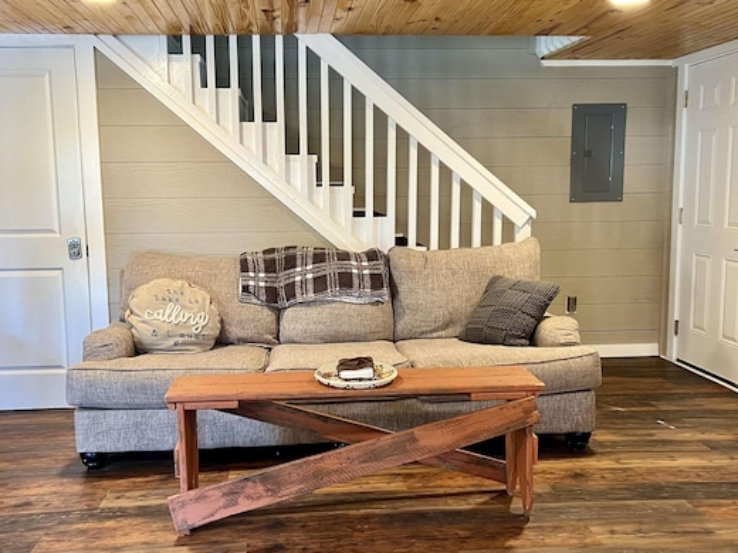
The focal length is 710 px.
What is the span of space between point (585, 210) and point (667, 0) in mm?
1829

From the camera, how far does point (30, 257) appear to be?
3.91 meters

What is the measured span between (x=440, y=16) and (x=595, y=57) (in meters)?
1.59

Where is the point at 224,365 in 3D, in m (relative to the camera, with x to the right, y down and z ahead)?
(-0.64, 0.40, 3.16)

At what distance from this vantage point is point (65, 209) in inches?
154

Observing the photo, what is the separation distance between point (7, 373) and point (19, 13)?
1.94 meters

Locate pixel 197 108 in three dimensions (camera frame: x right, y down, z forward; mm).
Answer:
(-935, -918, 3883)

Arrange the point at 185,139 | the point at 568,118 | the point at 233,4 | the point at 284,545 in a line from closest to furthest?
1. the point at 284,545
2. the point at 233,4
3. the point at 185,139
4. the point at 568,118

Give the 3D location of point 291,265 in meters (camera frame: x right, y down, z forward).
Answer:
(-0.41, -0.06, 3.73)

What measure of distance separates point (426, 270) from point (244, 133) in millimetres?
1257

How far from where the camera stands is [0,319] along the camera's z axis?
3924 mm

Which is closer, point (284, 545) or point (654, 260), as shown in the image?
point (284, 545)

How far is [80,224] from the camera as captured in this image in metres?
3.92

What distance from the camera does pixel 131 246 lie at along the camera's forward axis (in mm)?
3986

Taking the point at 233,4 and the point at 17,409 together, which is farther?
the point at 17,409

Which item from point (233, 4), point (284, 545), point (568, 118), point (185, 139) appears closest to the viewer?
point (284, 545)

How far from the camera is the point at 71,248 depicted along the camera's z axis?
155 inches

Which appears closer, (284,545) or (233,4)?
(284,545)

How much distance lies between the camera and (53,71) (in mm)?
3800

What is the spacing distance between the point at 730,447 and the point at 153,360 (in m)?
2.68

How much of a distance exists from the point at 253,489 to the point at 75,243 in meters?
2.11

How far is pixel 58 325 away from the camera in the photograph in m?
3.97

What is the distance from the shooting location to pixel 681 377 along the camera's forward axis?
4.52 metres
